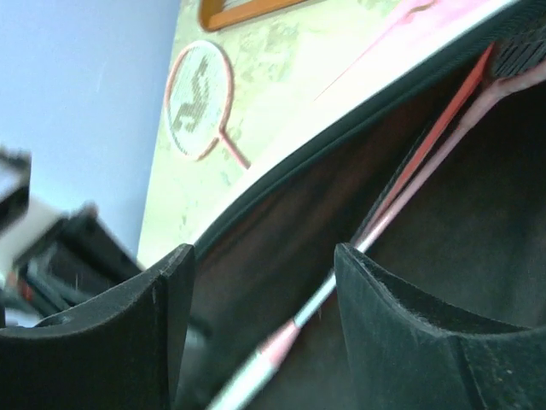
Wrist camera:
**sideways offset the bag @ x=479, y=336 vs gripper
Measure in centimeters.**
2.8 cm to the right.

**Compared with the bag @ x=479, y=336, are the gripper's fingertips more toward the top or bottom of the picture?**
Top.

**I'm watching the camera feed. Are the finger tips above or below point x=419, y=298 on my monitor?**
Above.

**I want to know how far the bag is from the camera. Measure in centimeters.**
4.6 cm.

